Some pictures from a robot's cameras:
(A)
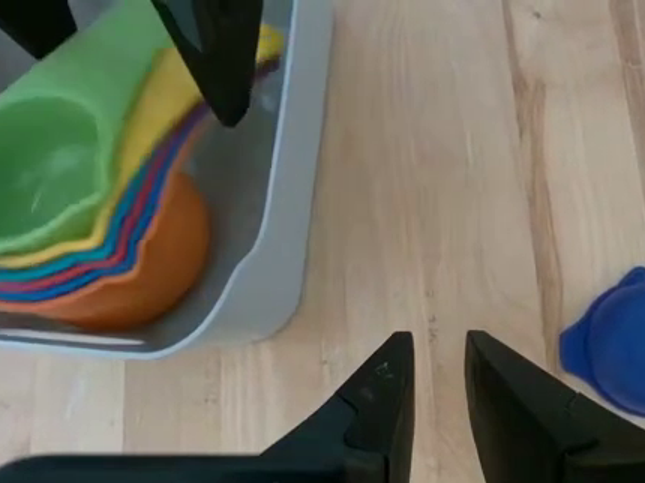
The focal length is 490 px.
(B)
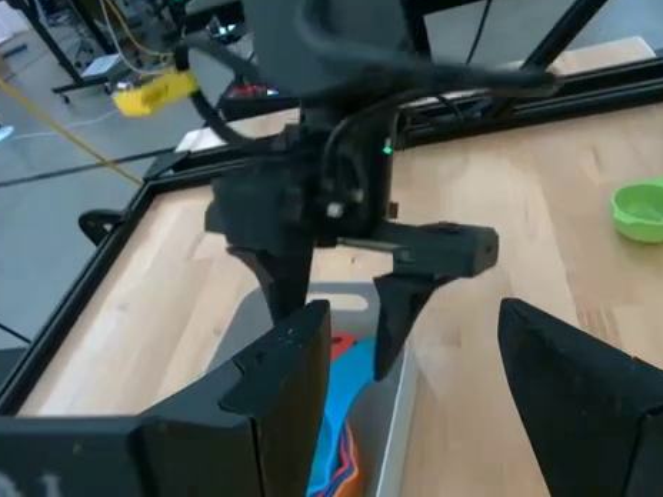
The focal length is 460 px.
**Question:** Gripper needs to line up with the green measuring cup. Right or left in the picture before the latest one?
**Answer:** left

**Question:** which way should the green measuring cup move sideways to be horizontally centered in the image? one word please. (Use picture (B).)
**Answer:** left

